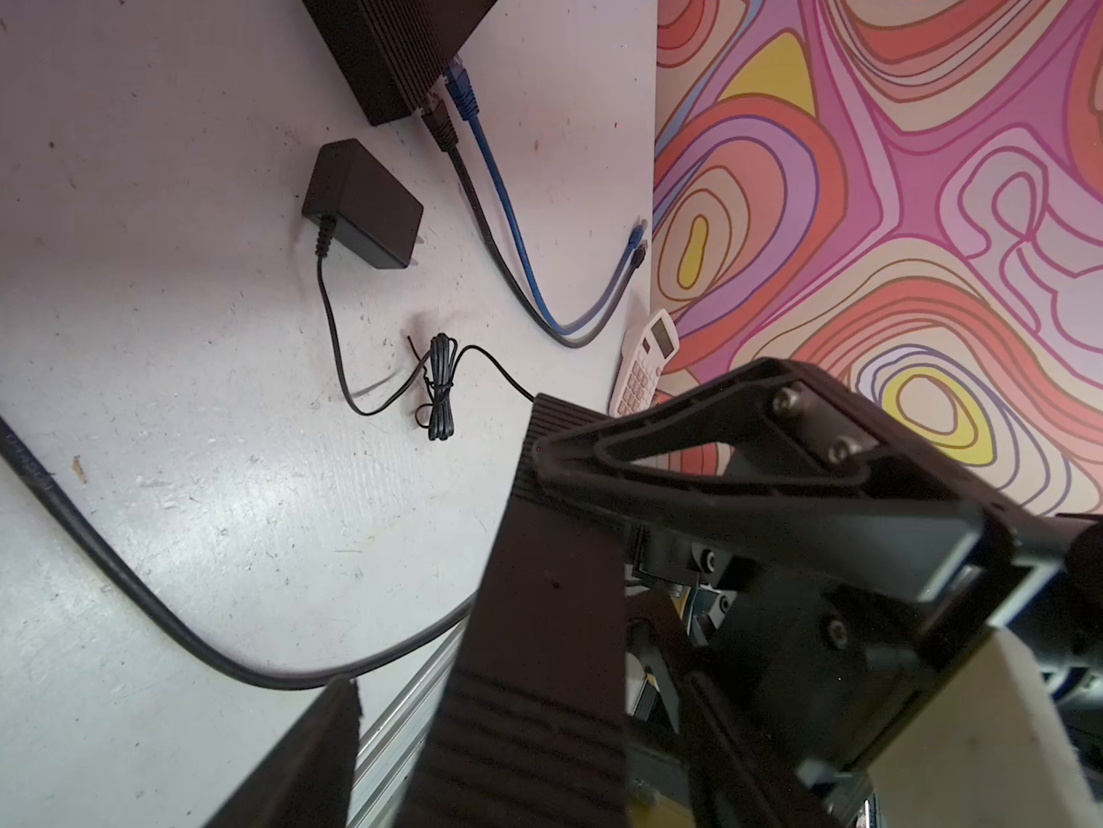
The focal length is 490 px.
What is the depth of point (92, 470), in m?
0.173
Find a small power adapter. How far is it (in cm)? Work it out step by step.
Pixel: (359, 198)
Edge pixels: (338, 240), (389, 173)
Size in pixels = √((389 − 338)² + (240 − 173)²) = 84 px
Physical size ≈ 3.9 cm
Depth = focal length × physical size ÷ size in pixels = 490 × 3.9 ÷ 84 = 22.8 cm
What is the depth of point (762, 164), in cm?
63.1
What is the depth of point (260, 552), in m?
0.232
